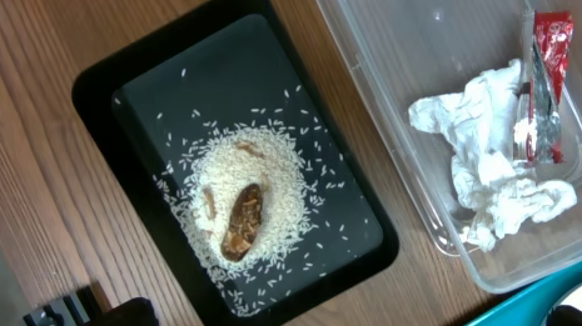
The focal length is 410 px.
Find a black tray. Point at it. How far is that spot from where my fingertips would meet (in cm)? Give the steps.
Where the fingertips would meet: pixel (349, 322), depth: about 9.5 cm
Black tray: pixel (217, 65), depth: about 36.9 cm
Ahead = object depth - fingertip depth = 36.9 - 9.5 = 27.4 cm
Right of the fingertips: about -12.3 cm
Down from the fingertips: about -13.7 cm
Total distance = sqrt(ahead^2 + right^2 + down^2) = sqrt(27.4^2 + (-12.3)^2 + (-13.7)^2) = 33.0 cm
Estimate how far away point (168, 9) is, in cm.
36.5
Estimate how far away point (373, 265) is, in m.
0.39
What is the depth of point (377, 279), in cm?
39.4
